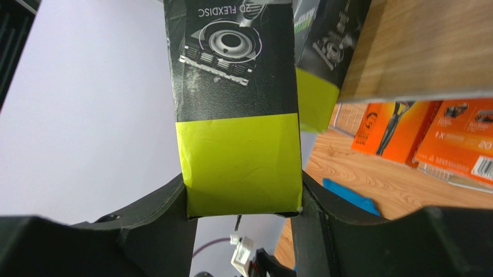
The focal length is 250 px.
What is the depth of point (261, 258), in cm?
55.3
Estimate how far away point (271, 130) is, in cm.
10.1
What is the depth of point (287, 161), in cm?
10.3
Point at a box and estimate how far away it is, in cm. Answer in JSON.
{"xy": [232, 37], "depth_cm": 9.9}
